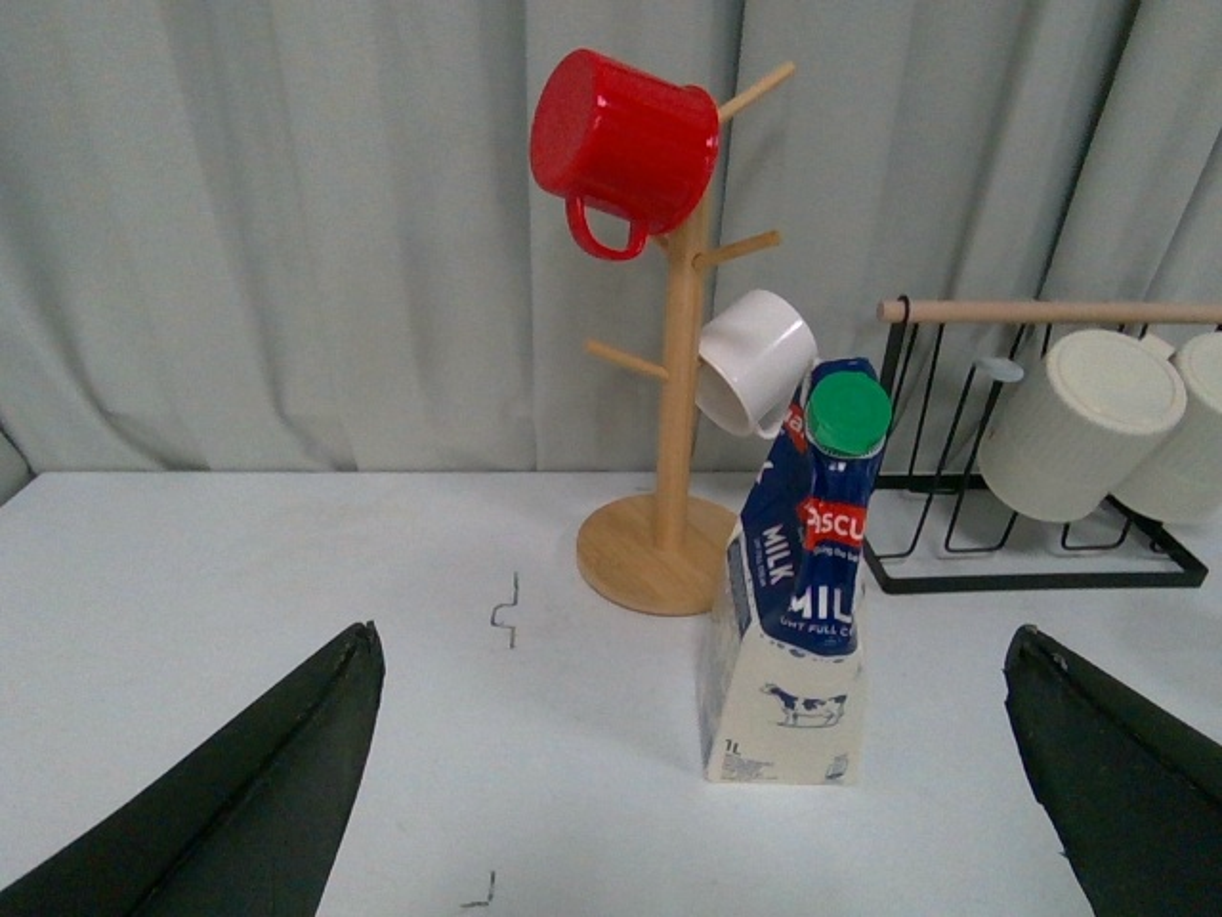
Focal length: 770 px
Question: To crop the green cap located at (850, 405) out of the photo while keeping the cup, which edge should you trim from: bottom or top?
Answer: bottom

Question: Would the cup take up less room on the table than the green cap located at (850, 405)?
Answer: no

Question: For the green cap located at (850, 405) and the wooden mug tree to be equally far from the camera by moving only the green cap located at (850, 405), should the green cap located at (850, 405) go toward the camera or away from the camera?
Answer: away from the camera

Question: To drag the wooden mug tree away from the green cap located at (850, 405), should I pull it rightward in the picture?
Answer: no

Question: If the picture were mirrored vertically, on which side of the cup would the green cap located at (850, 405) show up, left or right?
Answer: right

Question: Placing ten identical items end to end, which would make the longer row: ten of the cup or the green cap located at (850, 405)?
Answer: the cup

